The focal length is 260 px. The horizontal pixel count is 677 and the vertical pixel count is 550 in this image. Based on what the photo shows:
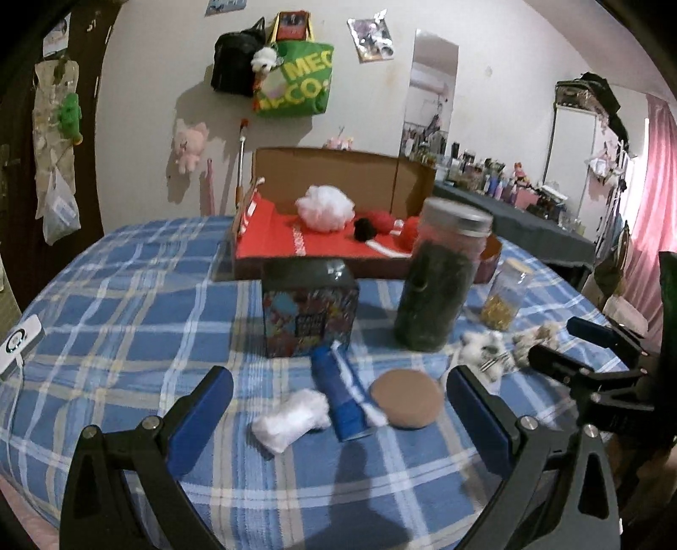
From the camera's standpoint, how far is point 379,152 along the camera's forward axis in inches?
48.34

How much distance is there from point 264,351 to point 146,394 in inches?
4.10

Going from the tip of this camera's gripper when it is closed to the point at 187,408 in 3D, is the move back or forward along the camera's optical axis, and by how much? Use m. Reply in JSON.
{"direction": "back", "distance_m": 0.059}

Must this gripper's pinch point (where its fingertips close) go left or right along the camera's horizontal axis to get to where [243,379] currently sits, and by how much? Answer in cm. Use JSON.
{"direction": "left", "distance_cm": 7.0}

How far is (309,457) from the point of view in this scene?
0.439 ft

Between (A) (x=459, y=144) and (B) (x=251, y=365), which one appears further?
(A) (x=459, y=144)

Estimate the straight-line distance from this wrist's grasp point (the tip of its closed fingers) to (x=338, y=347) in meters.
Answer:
0.065

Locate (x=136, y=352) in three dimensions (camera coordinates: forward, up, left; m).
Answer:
(0.171, -0.051, 0.176)

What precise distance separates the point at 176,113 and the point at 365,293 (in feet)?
4.483

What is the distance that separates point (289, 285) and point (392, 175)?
1.386ft

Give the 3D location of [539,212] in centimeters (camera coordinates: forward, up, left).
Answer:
(117.9, 49.8, -122.1)

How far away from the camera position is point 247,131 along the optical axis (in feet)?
3.394

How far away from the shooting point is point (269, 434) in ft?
0.400

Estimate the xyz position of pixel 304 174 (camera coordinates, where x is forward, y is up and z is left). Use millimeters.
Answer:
(457, 227, 67)

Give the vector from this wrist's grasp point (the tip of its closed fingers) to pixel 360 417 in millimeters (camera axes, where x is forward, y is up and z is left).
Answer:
(20, -44, -14)

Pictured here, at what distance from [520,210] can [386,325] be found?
1347 mm

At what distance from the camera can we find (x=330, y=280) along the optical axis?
0.602 ft

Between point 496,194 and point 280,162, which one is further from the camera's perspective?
point 496,194

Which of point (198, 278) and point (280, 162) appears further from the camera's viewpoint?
point (280, 162)

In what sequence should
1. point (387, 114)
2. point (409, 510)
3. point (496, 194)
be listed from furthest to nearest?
point (496, 194), point (387, 114), point (409, 510)

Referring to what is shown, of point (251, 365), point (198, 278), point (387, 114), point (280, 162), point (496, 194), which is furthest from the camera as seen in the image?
point (496, 194)

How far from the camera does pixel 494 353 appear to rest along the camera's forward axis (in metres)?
0.212

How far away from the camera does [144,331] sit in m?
0.192

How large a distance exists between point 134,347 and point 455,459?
0.270 meters

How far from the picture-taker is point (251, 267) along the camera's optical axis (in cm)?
26.1

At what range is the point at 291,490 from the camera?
0.375 feet

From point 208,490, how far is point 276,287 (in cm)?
13.7
